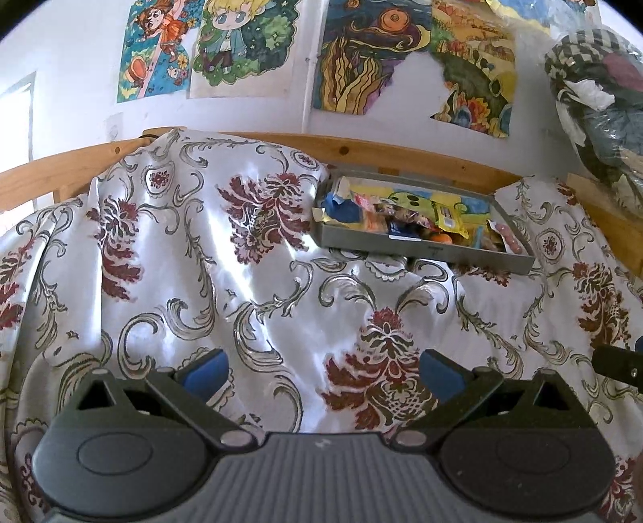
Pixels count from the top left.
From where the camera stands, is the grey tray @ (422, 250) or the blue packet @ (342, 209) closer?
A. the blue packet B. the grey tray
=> B
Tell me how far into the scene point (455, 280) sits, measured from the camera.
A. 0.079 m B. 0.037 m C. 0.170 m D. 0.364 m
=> D
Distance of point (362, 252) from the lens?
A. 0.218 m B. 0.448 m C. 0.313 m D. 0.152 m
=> B
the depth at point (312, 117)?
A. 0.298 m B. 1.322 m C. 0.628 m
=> C
